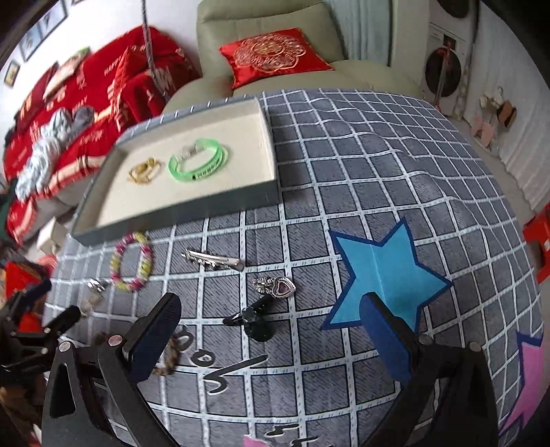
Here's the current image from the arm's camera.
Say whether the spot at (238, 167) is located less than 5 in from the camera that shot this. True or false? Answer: False.
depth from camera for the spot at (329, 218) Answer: Its depth is about 19.5 cm.
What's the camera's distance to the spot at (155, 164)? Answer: Around 27.7 cm.
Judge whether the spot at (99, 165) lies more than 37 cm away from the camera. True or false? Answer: True.
